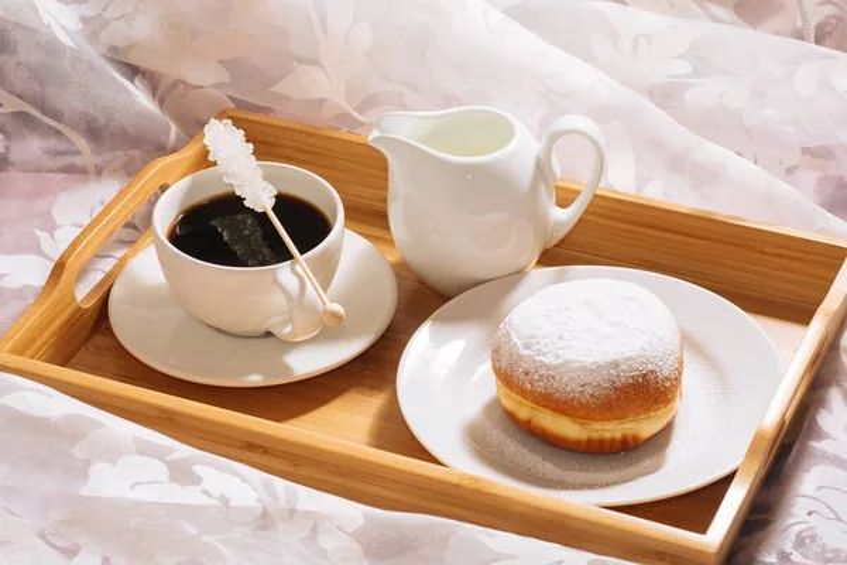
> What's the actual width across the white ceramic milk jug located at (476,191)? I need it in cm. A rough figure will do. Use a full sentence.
Width-wise, the white ceramic milk jug located at (476,191) comes in at 10 centimetres.
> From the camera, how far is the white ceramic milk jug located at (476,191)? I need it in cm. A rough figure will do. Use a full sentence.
The white ceramic milk jug located at (476,191) is at a depth of 95 centimetres.
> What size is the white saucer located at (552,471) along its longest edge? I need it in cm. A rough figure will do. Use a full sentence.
Based on the photo, the length of the white saucer located at (552,471) is estimated at 18 centimetres.
